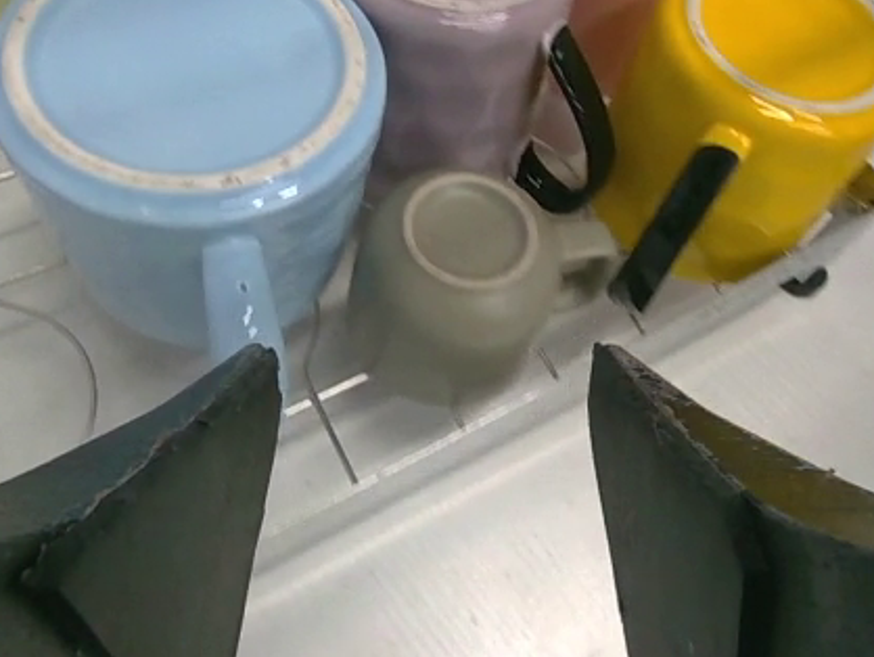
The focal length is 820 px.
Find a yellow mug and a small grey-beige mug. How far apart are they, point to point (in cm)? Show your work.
Yellow mug: pixel (764, 86), depth ≈ 23.7 cm
Small grey-beige mug: pixel (463, 270), depth ≈ 22.8 cm
Gap across the image ≈ 10.3 cm
Depth gap = 23.7 - 22.8 = 0.9 cm
Straight-line distance = √(gap across the image² + depth gap²) = √(10.3² + 0.9²) = 10.3 cm
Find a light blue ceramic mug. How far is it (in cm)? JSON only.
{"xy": [182, 86], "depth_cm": 20.7}
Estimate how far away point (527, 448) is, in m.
0.31
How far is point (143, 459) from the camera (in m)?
0.09
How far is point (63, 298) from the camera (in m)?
0.31
